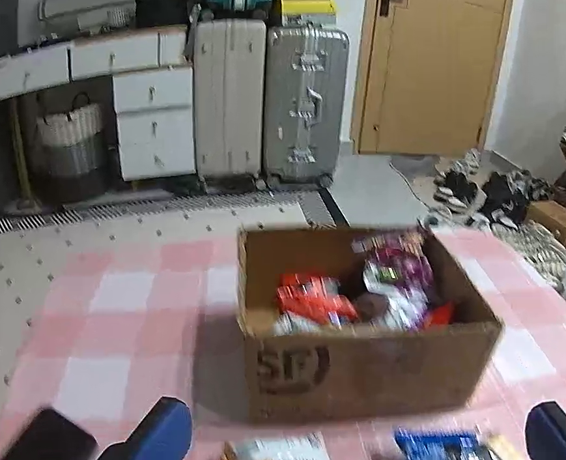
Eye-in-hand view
What's the distance between point (319, 324) and point (240, 392)? Report lengths in cm. Answer: approx 9.9 cm
Now determine: point (40, 202) or point (355, 446), which is farther from the camera? Answer: Point (40, 202) is deeper.
camera to point (415, 21) longer than camera to point (323, 239)? Write 1 for yes and 0 for no. Answer: 1
is point (319, 324) behind point (469, 88) depth-wise
Write 1 for yes and 0 for no. Answer: 0
Any idea how far point (40, 202) is from point (323, 239)? Report lengths in cm. Answer: It comes to 189.6 cm.
